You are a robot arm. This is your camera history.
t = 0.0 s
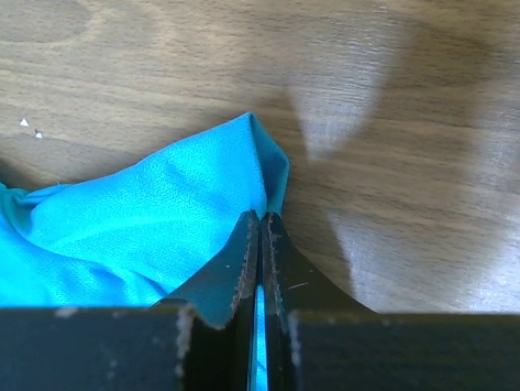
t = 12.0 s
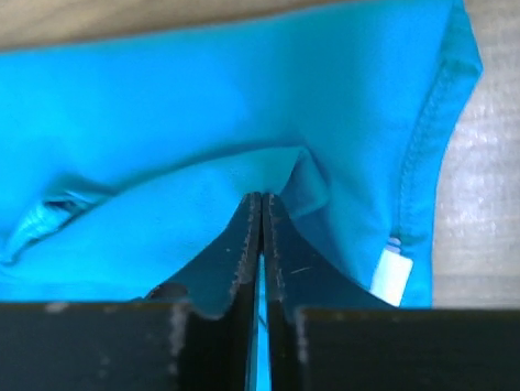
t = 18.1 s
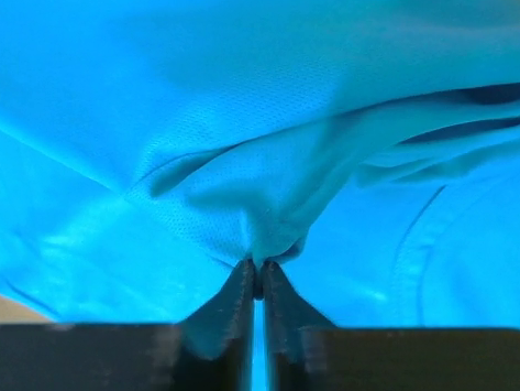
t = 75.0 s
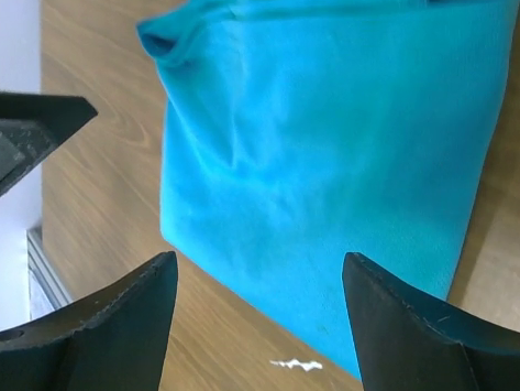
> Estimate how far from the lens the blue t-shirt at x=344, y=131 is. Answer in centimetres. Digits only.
18.8
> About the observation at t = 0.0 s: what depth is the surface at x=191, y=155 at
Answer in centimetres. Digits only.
16.8
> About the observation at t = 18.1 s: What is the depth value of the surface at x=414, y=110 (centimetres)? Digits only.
16.5
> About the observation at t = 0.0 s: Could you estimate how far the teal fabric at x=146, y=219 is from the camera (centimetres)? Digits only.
18.3
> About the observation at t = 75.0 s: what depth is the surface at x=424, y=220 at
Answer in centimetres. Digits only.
17.4
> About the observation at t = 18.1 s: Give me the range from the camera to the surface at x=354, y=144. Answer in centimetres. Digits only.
16.9
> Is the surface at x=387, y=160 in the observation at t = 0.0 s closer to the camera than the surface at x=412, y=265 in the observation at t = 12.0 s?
yep
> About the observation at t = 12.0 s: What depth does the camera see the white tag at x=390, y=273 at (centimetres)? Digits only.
17.3
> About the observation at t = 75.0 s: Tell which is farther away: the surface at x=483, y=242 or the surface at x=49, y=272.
surface at x=49, y=272
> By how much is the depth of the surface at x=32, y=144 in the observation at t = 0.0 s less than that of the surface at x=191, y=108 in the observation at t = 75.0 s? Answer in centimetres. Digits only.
6.6
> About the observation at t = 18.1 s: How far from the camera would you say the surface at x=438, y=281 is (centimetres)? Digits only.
22.6
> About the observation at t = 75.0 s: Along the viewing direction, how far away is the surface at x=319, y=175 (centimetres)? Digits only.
20.4
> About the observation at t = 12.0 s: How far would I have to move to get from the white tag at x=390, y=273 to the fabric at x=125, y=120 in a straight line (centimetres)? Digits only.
12.8
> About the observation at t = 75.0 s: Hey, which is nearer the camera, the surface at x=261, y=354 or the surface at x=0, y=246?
surface at x=261, y=354
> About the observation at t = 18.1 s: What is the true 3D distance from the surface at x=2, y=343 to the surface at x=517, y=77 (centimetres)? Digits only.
17.3
